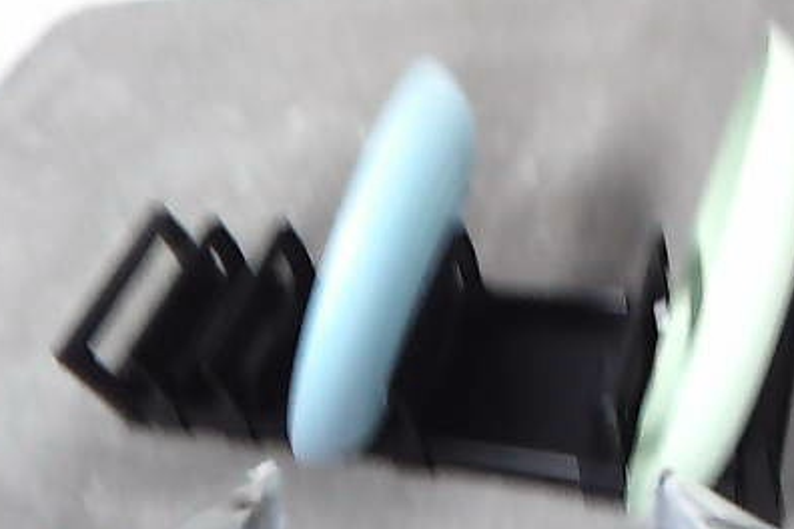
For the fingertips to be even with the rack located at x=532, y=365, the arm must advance 342mm.
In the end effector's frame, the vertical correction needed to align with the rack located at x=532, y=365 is 131mm down.
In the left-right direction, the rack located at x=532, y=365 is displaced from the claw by 36mm to the right.
